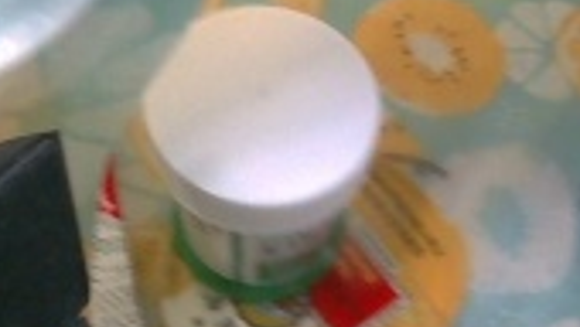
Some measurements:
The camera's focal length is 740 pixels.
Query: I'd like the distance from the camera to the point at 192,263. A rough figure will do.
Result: 17 centimeters
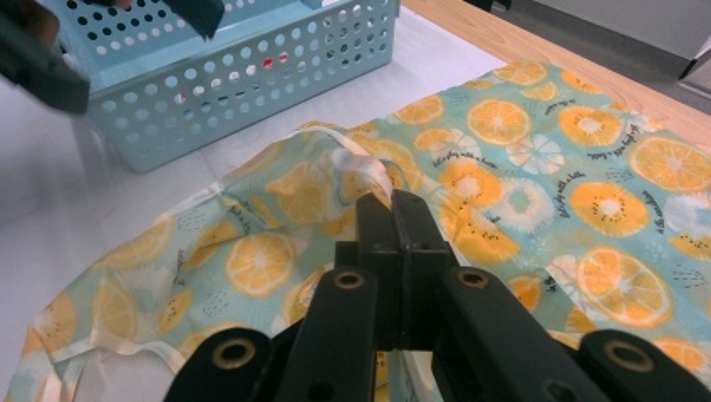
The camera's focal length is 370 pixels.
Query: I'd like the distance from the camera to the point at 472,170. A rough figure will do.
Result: 28 centimeters
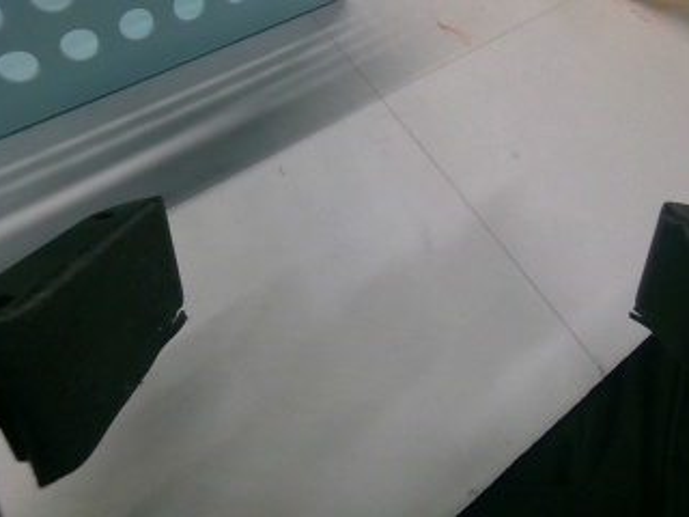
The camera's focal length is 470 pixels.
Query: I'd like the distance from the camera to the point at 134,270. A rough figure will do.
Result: 8 centimeters
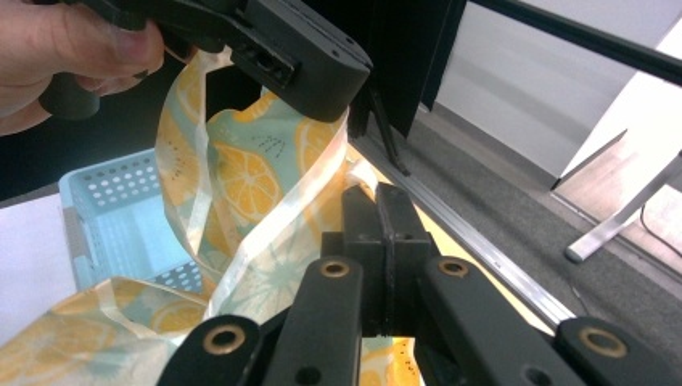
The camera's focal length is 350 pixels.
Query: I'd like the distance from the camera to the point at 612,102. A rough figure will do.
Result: 128 centimeters
